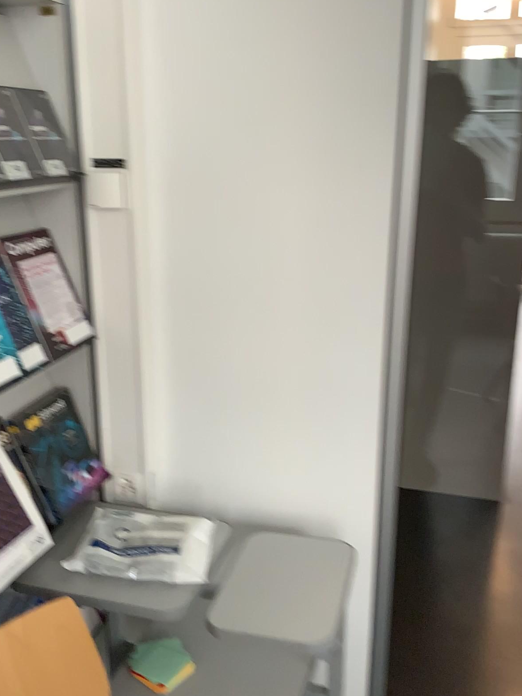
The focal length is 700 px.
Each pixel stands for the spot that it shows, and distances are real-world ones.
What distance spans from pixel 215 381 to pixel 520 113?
188cm

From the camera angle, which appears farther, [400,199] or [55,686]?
[400,199]

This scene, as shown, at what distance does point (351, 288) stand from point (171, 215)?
445 mm

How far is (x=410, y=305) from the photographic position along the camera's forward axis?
1.55m

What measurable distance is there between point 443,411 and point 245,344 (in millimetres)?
1803

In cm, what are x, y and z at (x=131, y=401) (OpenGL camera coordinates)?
(-32, -13, -173)

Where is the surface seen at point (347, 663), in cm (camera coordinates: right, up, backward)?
(22, -79, -178)

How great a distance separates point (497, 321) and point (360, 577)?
168cm

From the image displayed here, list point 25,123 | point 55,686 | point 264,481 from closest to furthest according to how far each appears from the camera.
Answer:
point 55,686 → point 25,123 → point 264,481

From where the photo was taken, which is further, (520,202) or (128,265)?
(520,202)

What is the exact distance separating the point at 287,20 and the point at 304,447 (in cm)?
95

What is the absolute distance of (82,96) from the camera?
1.50 metres

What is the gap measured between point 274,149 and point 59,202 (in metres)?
0.49

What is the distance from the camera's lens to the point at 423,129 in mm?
1935

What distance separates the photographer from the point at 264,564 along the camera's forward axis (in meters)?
1.52

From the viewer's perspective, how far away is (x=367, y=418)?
1626 mm

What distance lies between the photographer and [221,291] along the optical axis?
164cm

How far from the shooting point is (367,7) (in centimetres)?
139

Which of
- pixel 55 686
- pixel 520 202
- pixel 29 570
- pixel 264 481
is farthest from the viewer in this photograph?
pixel 520 202

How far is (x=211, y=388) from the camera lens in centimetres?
171

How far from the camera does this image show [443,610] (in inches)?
99.7

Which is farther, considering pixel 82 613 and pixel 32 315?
pixel 82 613

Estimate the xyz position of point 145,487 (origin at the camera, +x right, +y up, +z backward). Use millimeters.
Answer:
(-301, -364, -1830)
